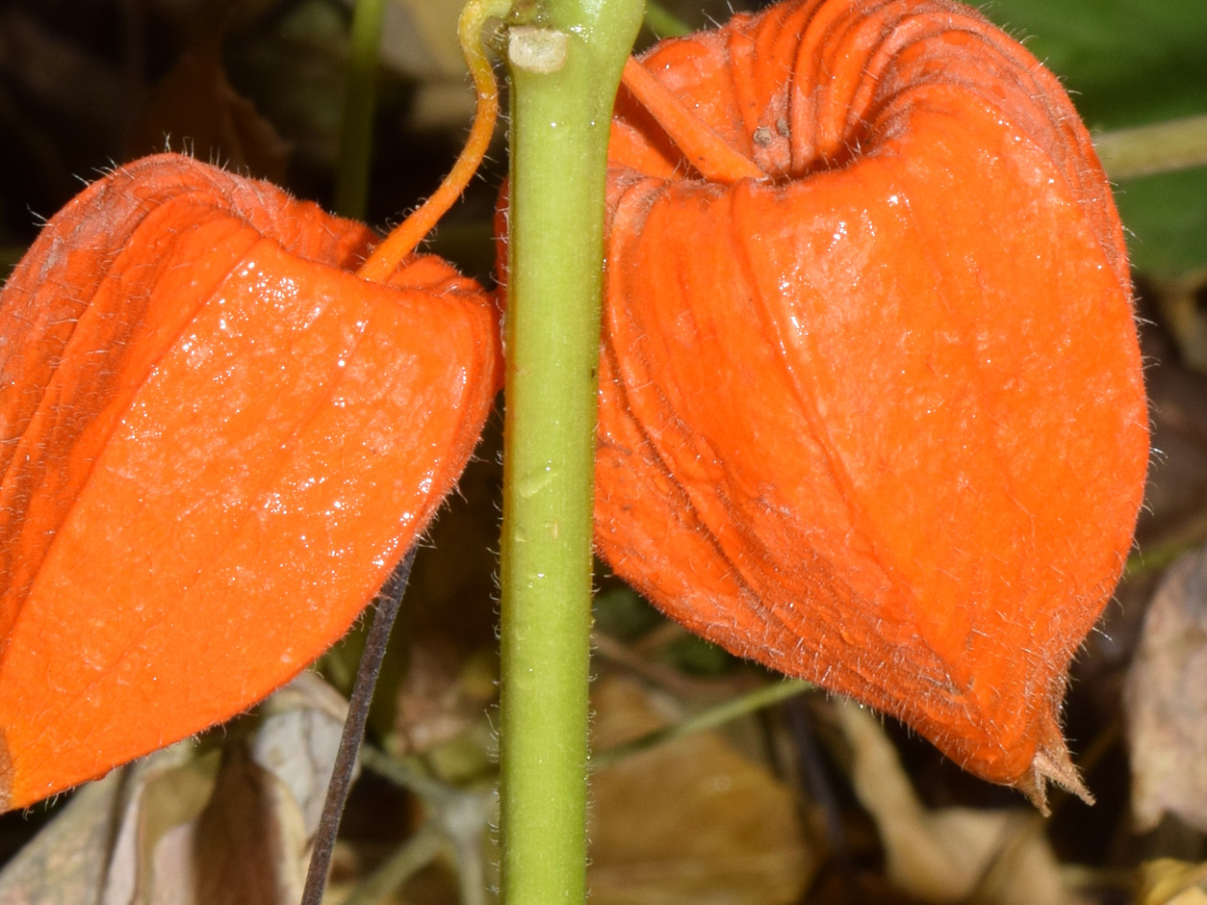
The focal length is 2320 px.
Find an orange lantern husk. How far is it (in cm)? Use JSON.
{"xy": [873, 361], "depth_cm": 15.0}
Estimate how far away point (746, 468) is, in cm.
15.4
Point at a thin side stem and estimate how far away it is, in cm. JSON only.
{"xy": [469, 152], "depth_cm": 15.5}
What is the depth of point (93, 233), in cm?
16.4
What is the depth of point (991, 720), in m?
0.162
